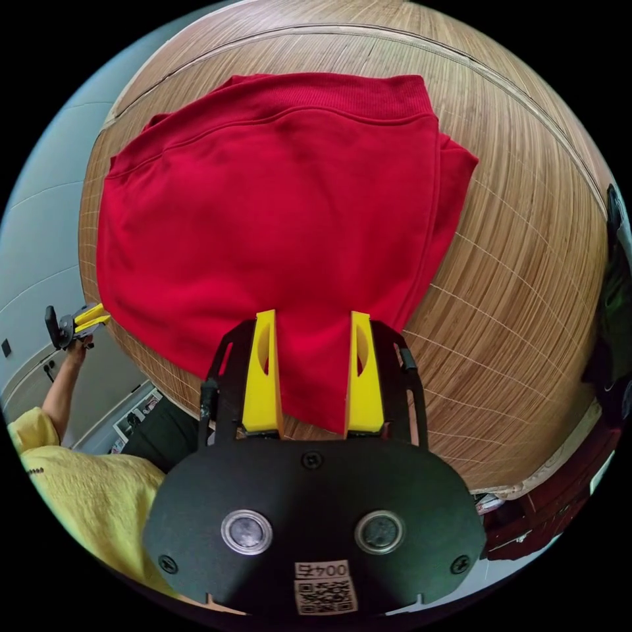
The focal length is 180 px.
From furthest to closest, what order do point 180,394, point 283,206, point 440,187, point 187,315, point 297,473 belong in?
point 180,394, point 187,315, point 283,206, point 440,187, point 297,473

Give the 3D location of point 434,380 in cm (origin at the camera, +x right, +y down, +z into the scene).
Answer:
(13.2, 7.0, 17.5)

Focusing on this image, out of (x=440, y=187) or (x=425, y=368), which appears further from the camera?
(x=425, y=368)

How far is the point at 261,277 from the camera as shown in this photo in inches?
5.81

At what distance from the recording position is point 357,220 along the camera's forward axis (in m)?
0.121

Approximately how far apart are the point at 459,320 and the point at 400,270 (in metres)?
0.089

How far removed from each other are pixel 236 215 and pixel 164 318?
0.528ft

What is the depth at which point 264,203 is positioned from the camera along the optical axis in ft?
0.408

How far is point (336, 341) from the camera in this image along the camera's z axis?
0.155 meters

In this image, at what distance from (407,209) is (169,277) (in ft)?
0.816

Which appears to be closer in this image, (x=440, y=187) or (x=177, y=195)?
(x=440, y=187)

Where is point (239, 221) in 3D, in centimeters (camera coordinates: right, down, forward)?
(-6.8, -8.2, 13.2)

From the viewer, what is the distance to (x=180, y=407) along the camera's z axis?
0.328 m

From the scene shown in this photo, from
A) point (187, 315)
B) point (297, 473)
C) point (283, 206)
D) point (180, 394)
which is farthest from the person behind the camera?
point (180, 394)

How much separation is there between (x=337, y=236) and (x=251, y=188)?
84 mm

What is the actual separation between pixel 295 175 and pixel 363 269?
0.300 feet

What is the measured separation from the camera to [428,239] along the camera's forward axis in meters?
0.106

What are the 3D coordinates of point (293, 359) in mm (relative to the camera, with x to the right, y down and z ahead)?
(-23, 37, 162)

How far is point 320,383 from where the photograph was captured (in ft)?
0.551

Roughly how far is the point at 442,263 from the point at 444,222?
3.9 centimetres

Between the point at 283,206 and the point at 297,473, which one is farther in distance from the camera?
the point at 283,206

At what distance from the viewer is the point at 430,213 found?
99 mm

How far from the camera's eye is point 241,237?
0.136 meters
